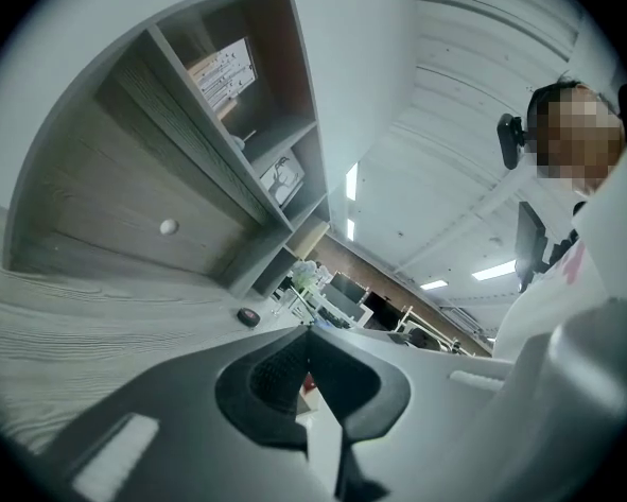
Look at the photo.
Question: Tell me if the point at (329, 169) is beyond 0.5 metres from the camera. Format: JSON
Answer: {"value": true}

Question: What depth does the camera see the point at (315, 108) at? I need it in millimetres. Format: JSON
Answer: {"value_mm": 298}

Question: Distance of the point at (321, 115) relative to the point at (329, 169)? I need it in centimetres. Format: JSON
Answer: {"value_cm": 30.5}

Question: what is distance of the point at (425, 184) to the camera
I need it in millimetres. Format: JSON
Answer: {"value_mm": 1907}

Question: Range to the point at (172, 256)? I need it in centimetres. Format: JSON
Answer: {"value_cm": 36.7}

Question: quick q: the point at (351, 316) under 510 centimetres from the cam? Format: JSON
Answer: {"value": true}

